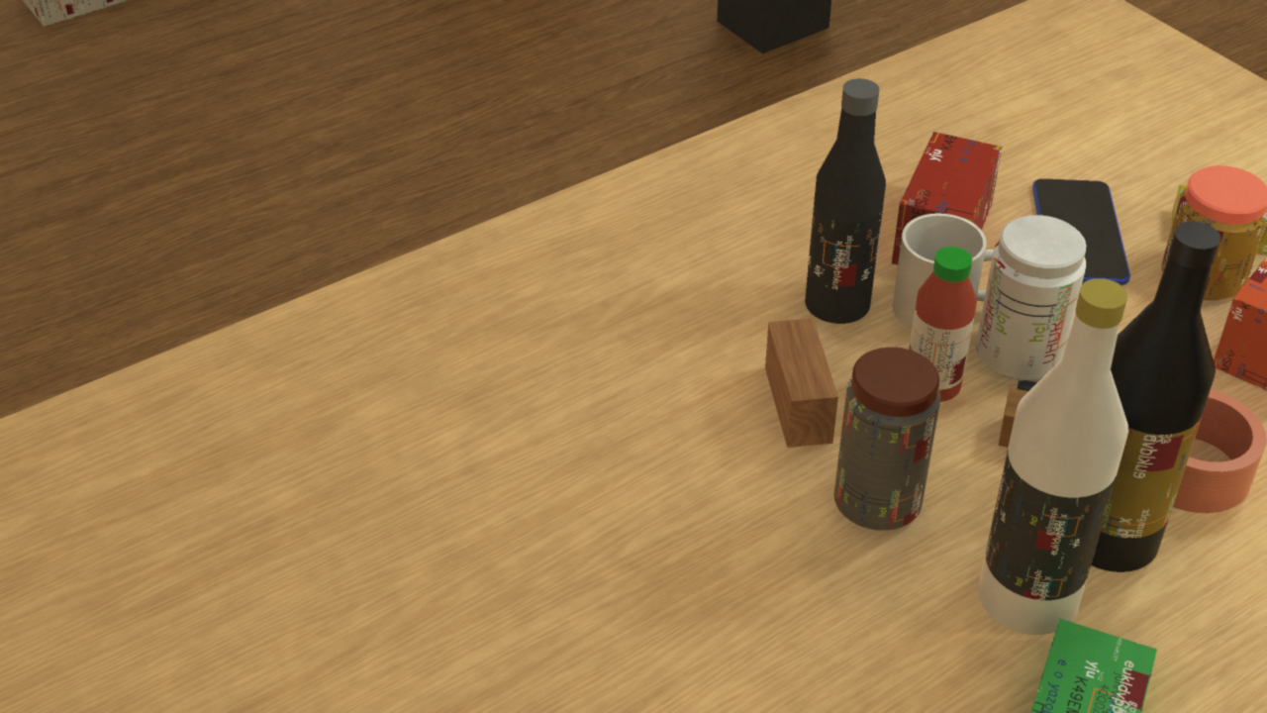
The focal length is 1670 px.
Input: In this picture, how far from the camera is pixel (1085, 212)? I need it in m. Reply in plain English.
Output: Estimated at 1.62 m.
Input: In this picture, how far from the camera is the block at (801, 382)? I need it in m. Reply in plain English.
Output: Estimated at 1.37 m.
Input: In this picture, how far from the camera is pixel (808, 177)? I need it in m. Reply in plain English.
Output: Estimated at 1.67 m.
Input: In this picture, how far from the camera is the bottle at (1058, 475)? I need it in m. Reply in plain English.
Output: Estimated at 1.13 m.
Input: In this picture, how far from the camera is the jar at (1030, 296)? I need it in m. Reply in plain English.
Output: Estimated at 1.38 m.
